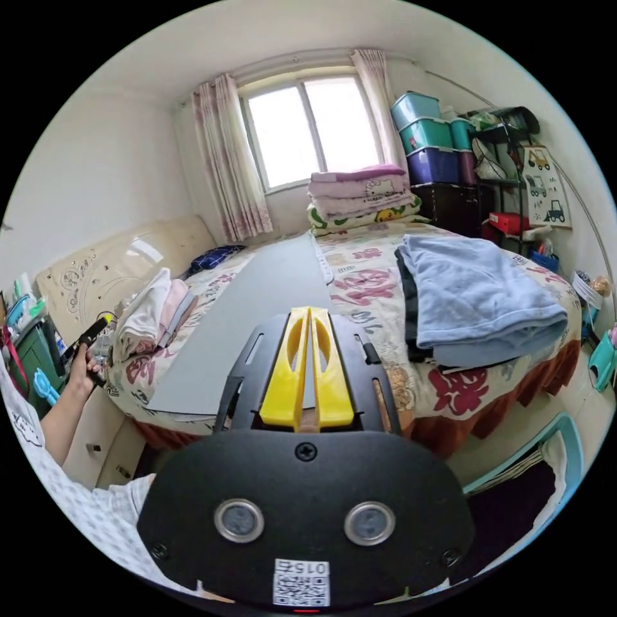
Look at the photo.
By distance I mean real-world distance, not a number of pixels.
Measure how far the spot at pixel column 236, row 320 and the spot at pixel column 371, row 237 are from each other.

99.1 centimetres

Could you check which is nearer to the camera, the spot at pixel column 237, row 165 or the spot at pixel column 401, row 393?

the spot at pixel column 401, row 393

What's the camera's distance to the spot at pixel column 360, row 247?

93.8 centimetres

